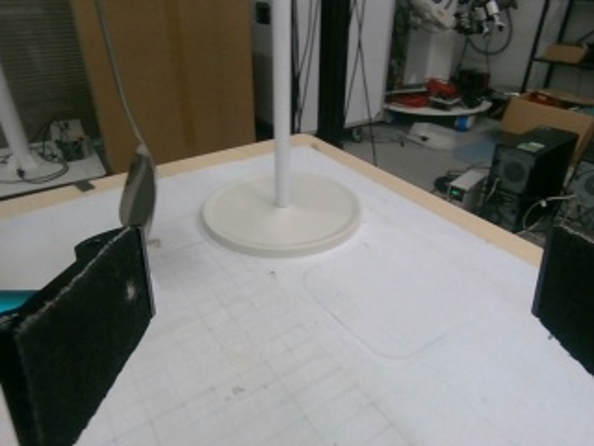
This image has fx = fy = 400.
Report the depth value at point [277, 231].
481 millimeters.
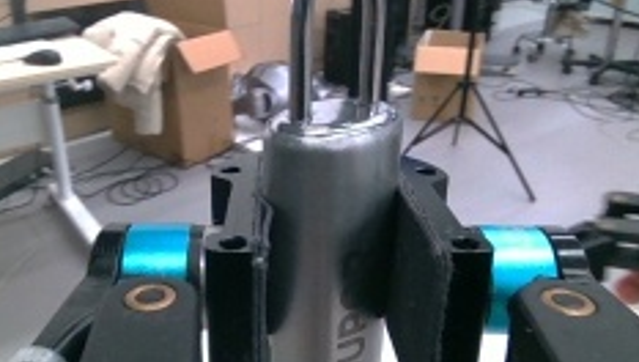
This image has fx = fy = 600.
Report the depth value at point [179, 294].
70 millimeters.
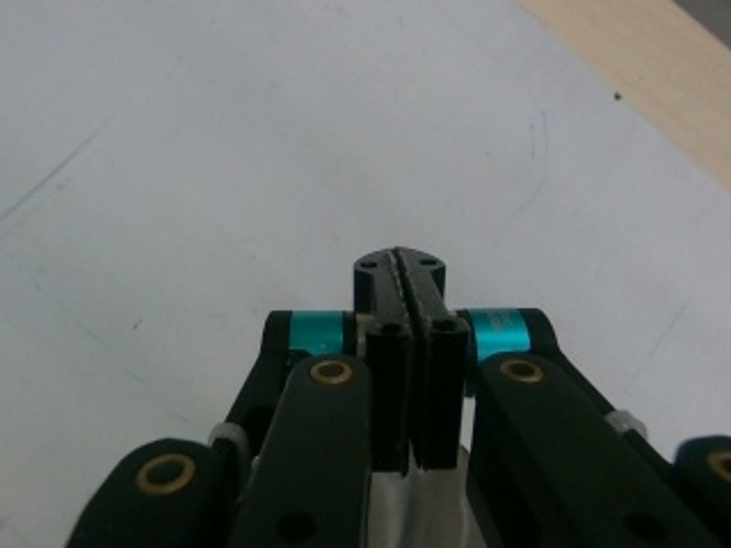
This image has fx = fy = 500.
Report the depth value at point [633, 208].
201 millimeters.
